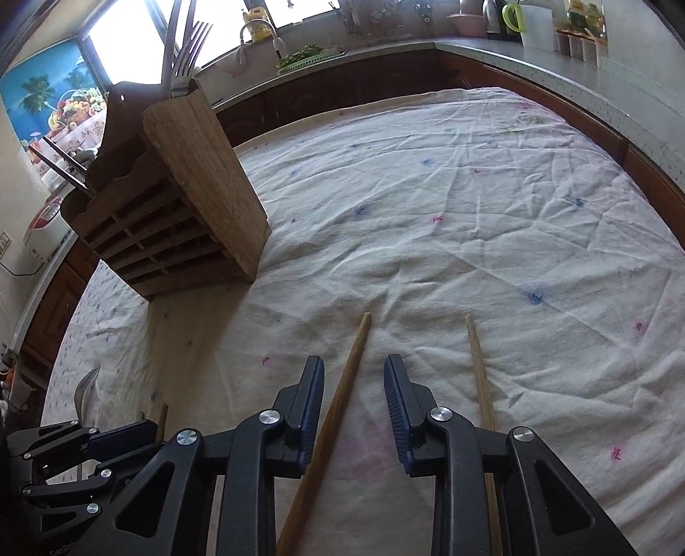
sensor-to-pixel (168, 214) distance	14.7 cm
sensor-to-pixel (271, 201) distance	25.8 cm
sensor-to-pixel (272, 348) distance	15.1 cm
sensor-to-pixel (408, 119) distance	30.0 cm
